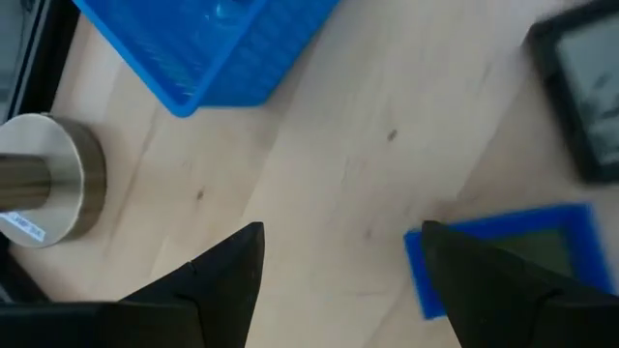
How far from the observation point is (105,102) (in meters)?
0.236

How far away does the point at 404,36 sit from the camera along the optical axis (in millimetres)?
155

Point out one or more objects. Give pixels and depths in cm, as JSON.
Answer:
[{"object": "darker rectangle", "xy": [580, 87], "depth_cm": 11.7}, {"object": "small blue-framed rectangle", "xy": [544, 249], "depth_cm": 12.4}]

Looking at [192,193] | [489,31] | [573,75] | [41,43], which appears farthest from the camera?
[41,43]

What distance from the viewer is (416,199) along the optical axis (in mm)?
153

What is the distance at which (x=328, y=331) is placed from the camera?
17.2 centimetres

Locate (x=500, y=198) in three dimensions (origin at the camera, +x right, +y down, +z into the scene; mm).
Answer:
(84, 10, 139)

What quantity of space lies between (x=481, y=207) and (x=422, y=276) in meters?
0.042

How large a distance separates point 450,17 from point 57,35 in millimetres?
287

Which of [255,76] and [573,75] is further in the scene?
[255,76]

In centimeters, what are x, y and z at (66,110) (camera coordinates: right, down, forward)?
(-20.2, -5.5, 25.4)

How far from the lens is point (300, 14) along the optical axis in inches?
5.80

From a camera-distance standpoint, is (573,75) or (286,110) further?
(286,110)

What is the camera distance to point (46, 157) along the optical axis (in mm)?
220

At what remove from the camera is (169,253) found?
8.60 inches

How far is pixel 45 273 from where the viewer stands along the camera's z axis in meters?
0.265

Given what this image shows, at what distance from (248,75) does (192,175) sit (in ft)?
0.297

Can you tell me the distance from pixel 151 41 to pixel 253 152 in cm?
8.5
